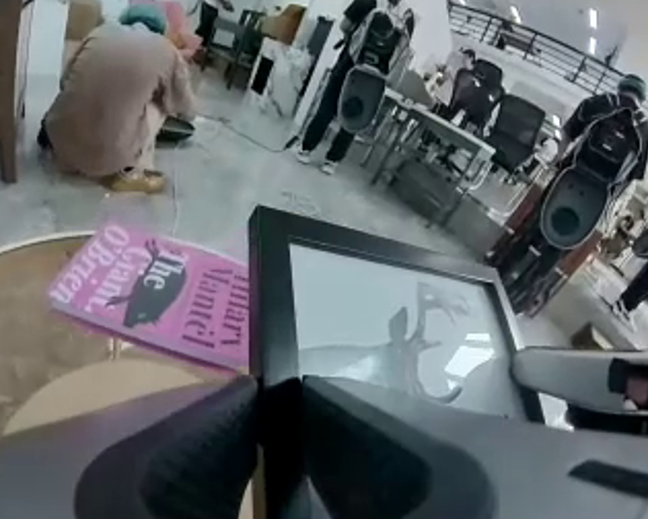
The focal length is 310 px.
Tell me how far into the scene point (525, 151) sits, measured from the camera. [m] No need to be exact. The depth is 2.2 m.
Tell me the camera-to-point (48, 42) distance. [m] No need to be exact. About 1.5 m from the camera.
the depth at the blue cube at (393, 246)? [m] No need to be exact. I can't tell, because I don't see any blue cube.
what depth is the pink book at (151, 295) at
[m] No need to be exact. I'd say 0.3 m.
